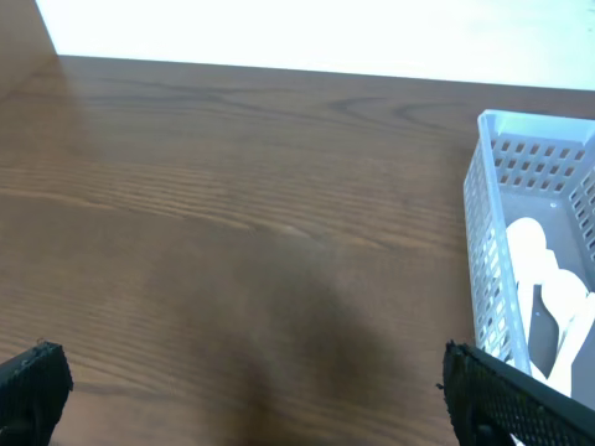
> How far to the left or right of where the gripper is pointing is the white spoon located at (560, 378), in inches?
9.1 inches right
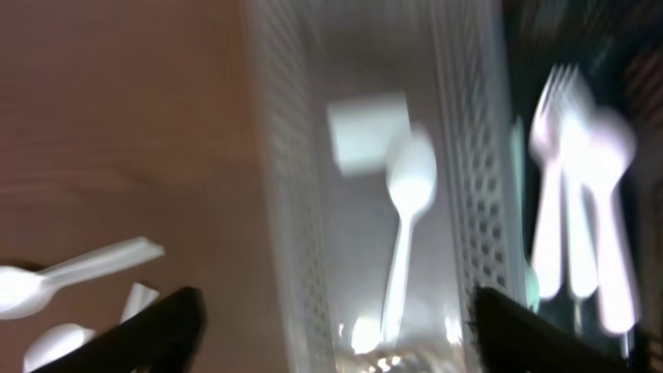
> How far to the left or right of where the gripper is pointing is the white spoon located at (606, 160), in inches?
7.9 inches right
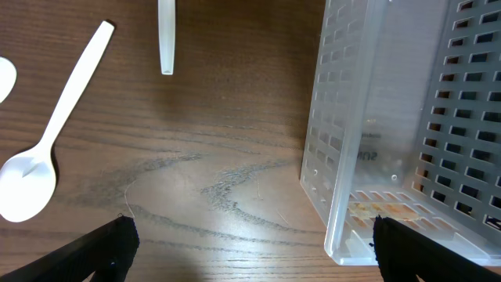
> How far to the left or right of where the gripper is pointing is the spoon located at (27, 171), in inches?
6.4 inches left
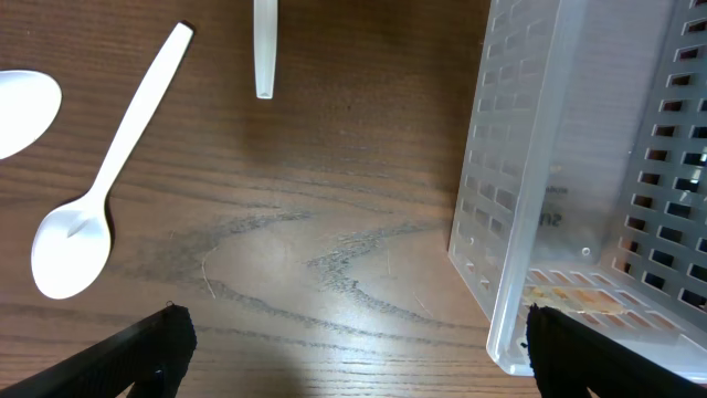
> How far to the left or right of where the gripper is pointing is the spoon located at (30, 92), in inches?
6.3 inches left
